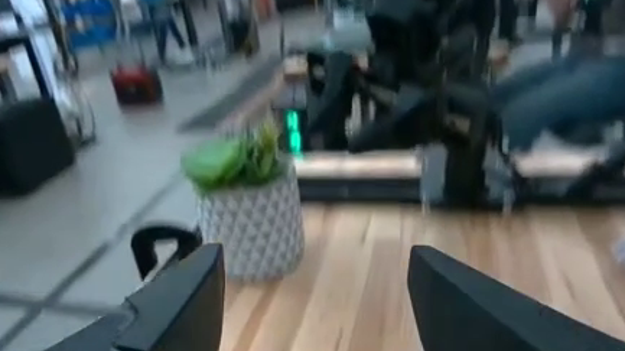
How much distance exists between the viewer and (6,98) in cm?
337.1

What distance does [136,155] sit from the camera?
11.186 ft

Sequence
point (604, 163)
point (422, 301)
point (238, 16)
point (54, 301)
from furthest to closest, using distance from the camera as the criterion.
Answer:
point (238, 16) → point (54, 301) → point (604, 163) → point (422, 301)

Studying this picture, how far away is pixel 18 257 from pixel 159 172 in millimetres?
998

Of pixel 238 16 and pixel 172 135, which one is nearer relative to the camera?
pixel 172 135

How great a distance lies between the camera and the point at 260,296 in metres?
0.547

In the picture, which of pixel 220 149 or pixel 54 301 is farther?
pixel 54 301

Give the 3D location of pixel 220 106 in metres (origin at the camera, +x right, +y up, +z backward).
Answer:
(-0.832, 0.618, -4.161)

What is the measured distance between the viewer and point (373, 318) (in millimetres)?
497

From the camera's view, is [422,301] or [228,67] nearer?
[422,301]

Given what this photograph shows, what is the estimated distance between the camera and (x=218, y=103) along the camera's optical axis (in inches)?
167.51

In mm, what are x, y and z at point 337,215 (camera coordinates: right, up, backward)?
(35, -60, -697)

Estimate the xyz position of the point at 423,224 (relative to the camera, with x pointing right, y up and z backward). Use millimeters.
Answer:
(151, -67, -647)

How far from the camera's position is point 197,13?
16.221 ft

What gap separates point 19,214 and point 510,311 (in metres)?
3.280

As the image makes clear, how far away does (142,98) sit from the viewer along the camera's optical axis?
430.7 cm

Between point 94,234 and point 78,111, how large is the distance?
1.801 meters

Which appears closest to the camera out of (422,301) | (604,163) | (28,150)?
(422,301)

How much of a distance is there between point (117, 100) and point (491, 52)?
15.774 feet

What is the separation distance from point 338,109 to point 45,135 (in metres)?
3.215

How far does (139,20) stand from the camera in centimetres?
489.4

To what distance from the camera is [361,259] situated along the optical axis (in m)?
0.595

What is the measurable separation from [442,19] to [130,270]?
6.688 feet
